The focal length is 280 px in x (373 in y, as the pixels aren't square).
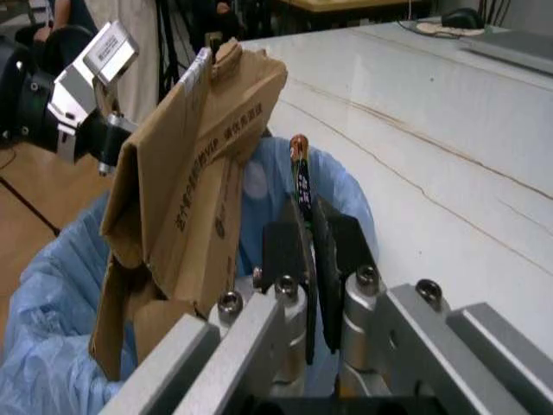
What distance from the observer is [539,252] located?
0.232 m

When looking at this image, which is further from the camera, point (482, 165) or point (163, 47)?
point (163, 47)

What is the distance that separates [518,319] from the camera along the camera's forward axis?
0.192 metres

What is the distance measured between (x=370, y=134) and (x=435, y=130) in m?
0.091

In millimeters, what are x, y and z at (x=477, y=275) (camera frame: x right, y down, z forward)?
(162, 39, 220)

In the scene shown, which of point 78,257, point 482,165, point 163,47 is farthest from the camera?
point 163,47

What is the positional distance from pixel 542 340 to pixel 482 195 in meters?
0.134

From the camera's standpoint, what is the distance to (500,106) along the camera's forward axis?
1.413 feet

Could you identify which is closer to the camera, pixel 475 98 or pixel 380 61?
pixel 475 98

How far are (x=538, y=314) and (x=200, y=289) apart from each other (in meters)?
0.231

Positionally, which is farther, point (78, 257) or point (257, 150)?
point (257, 150)

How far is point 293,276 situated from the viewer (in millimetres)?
93

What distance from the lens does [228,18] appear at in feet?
8.464

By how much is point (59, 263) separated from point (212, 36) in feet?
8.928

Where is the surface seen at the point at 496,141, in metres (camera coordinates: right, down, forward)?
(0.289, -0.067, 0.358)

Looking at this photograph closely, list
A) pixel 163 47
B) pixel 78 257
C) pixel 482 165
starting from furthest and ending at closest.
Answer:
pixel 163 47 > pixel 482 165 > pixel 78 257

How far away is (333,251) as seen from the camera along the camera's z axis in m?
0.104

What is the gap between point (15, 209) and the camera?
1600 mm

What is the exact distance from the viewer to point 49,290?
7.58 inches

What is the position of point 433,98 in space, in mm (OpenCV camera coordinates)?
(267, -139, 464)

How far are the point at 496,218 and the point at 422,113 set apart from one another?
20.4 cm

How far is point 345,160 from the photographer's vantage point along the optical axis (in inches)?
13.77

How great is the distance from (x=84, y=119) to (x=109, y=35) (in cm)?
6.5
